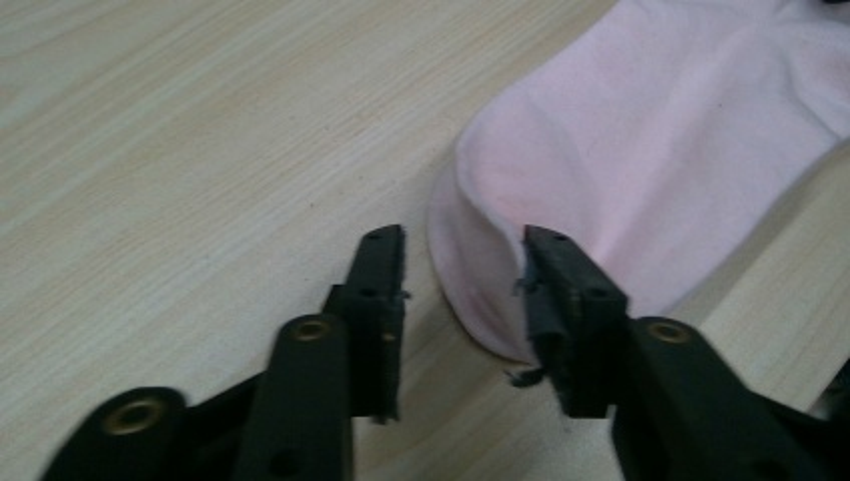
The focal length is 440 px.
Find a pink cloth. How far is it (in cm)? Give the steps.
Location: (638, 149)
Opposite edges: (559, 54), (729, 252)
Size in the image = sqrt((729 - 559)^2 + (252 - 54)^2) = 261 px
Actual size ≈ 7.1 cm
Distance from the camera = focal length * actual size / size in the image = 440 * 7.1 / 261 = 12.0 cm
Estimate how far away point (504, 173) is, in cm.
10.4
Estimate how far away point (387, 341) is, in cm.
7.6
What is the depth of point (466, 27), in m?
0.16
